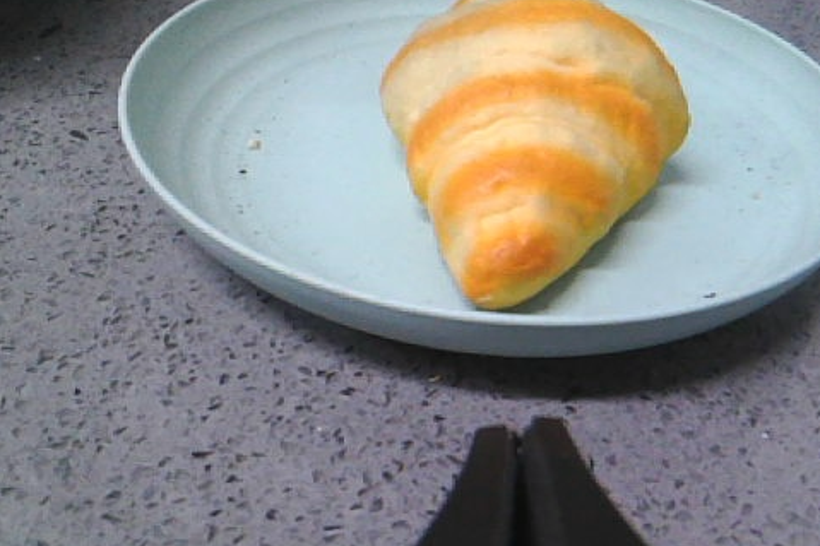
Is the closest approach of the TCP's axis to the bread at (x=533, y=124) within 0.044 metres? Answer: yes
Going 0.08 metres along the direction the fingers point: short of the bread at (x=533, y=124) still? Answer: yes
